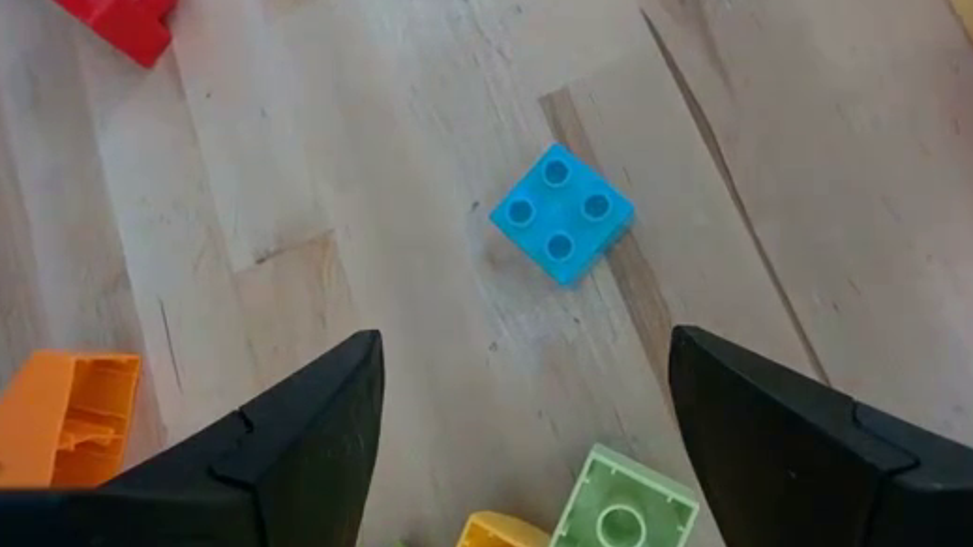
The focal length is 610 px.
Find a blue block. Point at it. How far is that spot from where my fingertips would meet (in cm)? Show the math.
Where the fingertips would meet: at (541, 363), depth ≈ 10.9 cm
Blue block: at (565, 216), depth ≈ 18.4 cm
Forward = object depth − fingertip depth = 18.4 − 10.9 = 7.5 cm
Right of the fingertips ≈ 1.4 cm
Down from the fingertips ≈ -3.1 cm
Distance = √(forward² + right² + down²) = √(7.5² + 1.4² + (-3.1)²) = 8.2 cm
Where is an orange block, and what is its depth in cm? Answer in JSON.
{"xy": [44, 443], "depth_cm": 20.8}
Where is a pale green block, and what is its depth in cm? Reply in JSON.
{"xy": [627, 521], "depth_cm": 16.8}
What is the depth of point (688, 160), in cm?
19.8
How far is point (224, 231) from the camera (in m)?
0.239
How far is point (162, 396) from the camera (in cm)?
23.5
